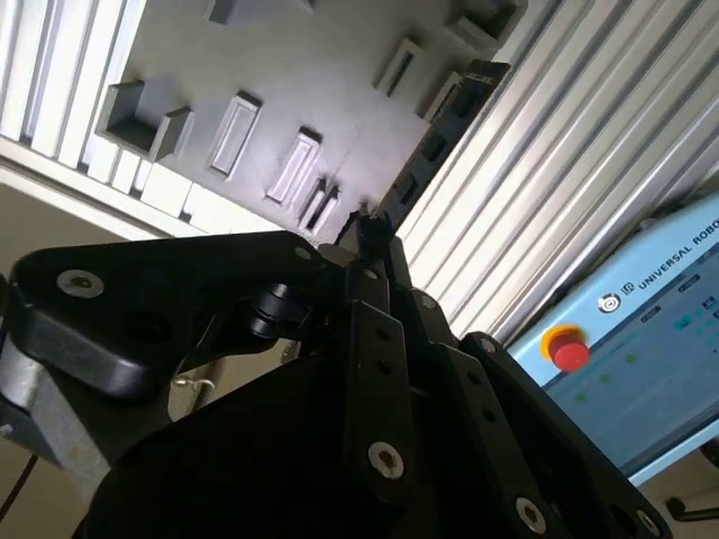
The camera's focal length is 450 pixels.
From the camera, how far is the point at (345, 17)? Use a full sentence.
From the viewpoint of this photo, the point at (345, 17) is 281 millimetres away.
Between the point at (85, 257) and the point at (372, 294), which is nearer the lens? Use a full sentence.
Of the point at (372, 294) and the point at (85, 257), the camera is closer to the point at (85, 257).
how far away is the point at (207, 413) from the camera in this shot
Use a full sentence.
In camera coordinates, the point at (207, 413) has a depth of 67 millimetres.
